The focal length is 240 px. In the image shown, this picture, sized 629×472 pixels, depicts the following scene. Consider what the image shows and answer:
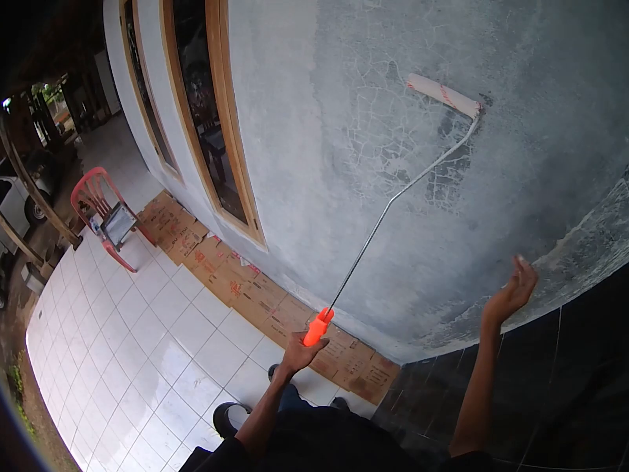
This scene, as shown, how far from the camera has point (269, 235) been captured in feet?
3.730

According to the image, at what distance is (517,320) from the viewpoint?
482 mm

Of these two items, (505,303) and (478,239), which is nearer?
(505,303)

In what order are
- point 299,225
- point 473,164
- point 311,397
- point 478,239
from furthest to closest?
point 311,397 → point 299,225 → point 478,239 → point 473,164

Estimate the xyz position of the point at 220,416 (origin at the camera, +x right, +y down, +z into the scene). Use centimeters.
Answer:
(-61.1, 106.1, 107.3)

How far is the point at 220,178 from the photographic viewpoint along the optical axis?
2.222m

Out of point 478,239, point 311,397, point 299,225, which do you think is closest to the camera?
point 478,239

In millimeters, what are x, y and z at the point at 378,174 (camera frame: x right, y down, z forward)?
(134, -131, 491)

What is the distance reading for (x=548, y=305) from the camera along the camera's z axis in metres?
0.377

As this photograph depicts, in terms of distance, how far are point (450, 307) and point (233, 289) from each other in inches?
57.00

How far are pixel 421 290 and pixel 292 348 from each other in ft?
1.472

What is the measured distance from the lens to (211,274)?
1764 millimetres

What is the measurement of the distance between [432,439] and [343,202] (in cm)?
83.8

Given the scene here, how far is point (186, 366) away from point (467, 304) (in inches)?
67.94

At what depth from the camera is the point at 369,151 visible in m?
0.462

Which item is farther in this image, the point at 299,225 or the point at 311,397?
the point at 311,397

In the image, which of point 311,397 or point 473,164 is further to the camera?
point 311,397

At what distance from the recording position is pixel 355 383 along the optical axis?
1.334m

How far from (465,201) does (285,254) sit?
0.901 meters

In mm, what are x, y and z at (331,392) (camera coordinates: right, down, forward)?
(74, 978, 1284)

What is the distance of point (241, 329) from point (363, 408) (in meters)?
0.960

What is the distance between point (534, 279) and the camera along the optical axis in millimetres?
267

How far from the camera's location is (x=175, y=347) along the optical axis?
1.434 meters
